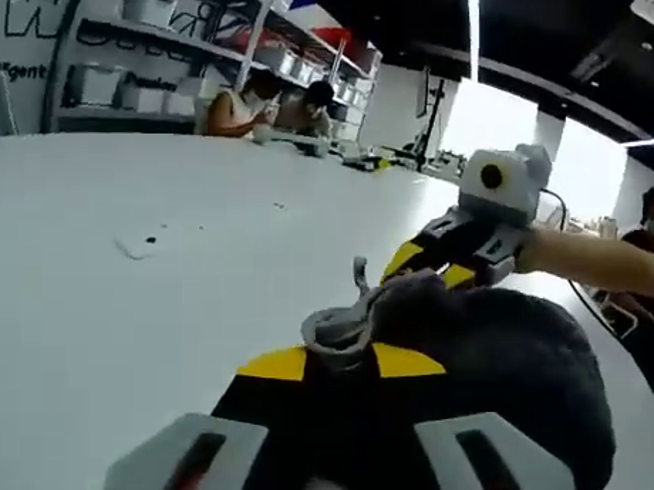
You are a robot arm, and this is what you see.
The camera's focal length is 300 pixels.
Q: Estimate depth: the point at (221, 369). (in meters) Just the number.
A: 0.16
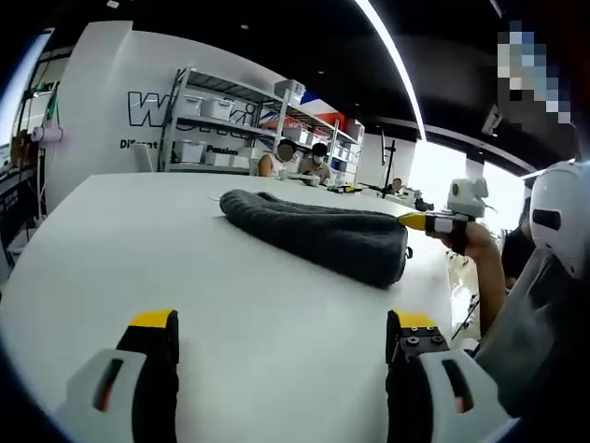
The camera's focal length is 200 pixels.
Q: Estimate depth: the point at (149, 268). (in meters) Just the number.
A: 0.17
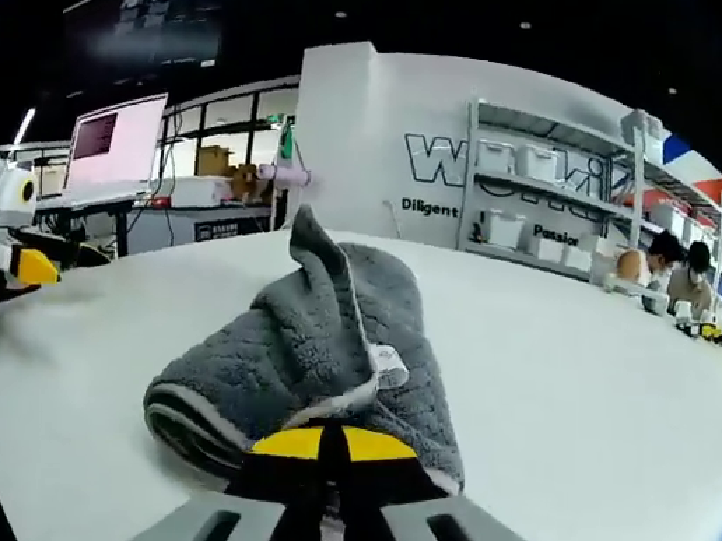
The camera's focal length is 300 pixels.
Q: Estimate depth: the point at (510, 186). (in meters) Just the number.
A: 2.36
